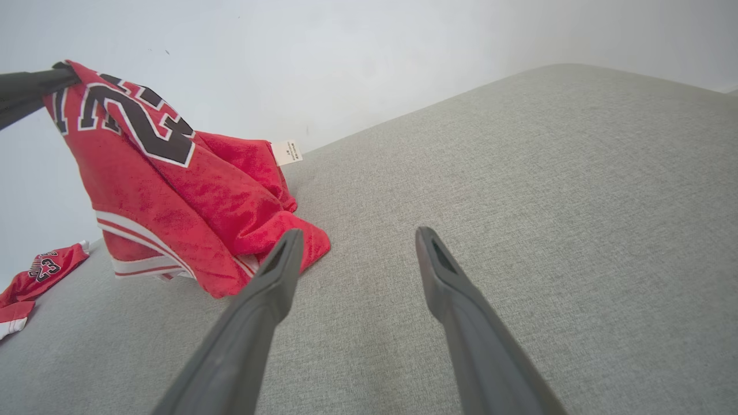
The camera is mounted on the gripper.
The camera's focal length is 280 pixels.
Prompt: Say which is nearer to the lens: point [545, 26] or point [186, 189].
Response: Point [186, 189].

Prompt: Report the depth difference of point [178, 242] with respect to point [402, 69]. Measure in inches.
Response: -14.8 in.

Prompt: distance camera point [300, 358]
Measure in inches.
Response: 7.4 in.

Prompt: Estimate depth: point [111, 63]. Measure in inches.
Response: 21.4 in.

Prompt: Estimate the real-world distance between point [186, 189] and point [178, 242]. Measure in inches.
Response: 1.7 in.

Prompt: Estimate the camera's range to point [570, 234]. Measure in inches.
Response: 7.2 in.

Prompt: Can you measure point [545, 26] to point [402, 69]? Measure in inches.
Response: 11.7 in.

